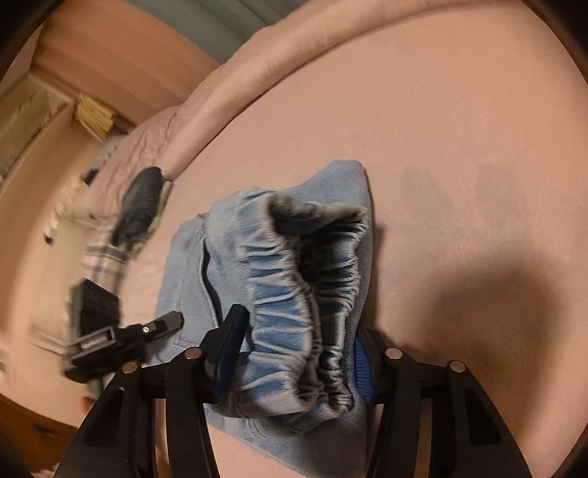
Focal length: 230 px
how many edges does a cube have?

12 edges

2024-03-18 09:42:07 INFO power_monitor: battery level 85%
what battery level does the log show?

the log shows a battery level of 85%.

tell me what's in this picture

a bunched-up blue denim garment lies on a pinkish fabric surface with black gripper fingers around it, and there are some blurry cloths off to the left.

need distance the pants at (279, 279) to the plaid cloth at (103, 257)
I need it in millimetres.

847 millimeters

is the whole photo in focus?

no, the middle is fairly sharp but the background on the left is blurry.

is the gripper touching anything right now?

yes, its black fingers look to be up against a blue denim garment.

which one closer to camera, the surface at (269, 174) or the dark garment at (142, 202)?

The surface at (269, 174)

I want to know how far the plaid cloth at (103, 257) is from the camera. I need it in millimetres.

593 millimeters

